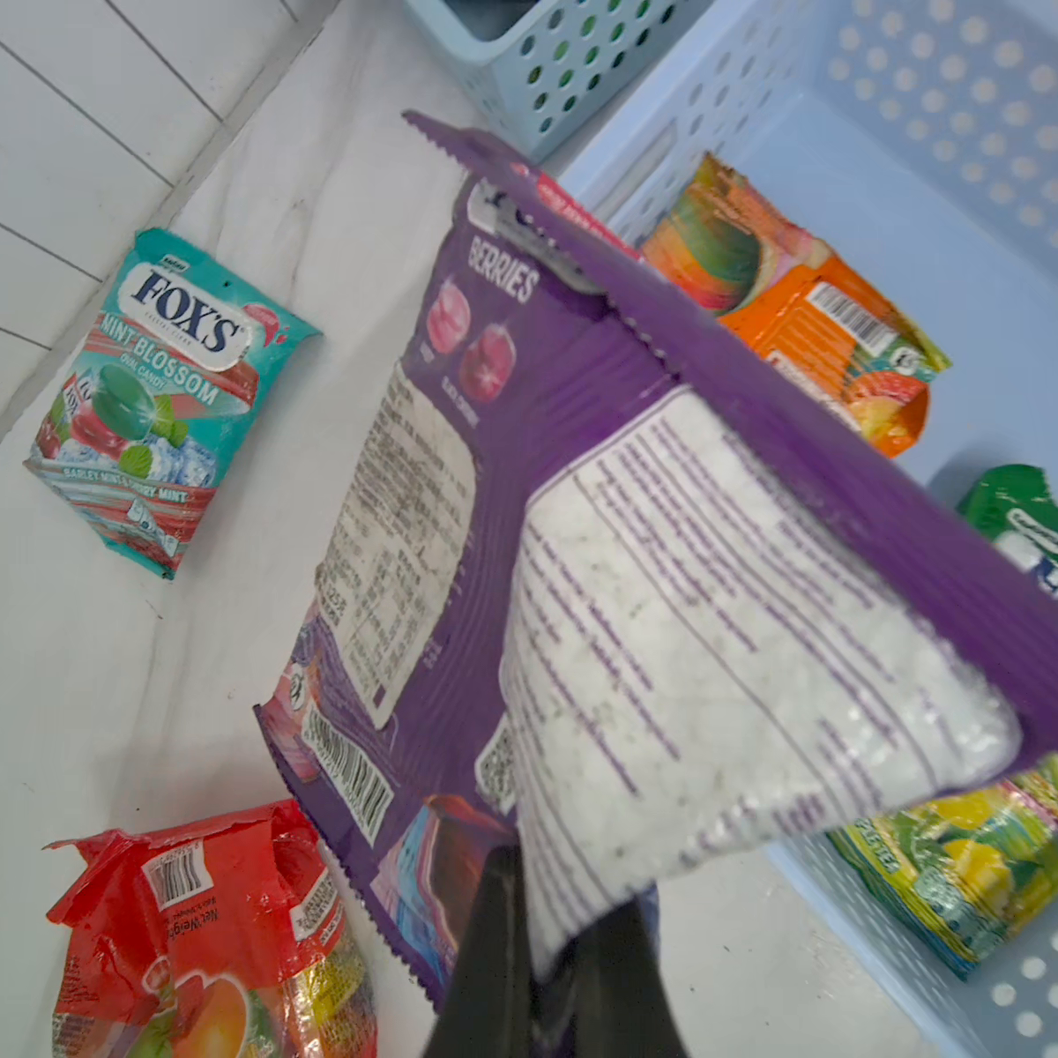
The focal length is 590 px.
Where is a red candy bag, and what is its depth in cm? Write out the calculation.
Position in the image: (214, 964)
Edges: (71, 937), (345, 928)
Span in the image = sqrt((345 - 71)**2 + (937 - 928)**2) = 274 px
Real span ~ 13.3 cm
Depth = focal length * real span / span in the image = 590 * 13.3 / 274 = 28.6 cm
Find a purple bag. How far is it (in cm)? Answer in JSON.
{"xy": [631, 553], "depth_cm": 6.9}
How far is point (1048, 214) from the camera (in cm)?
23.7
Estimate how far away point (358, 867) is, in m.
0.130
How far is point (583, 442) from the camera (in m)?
0.077
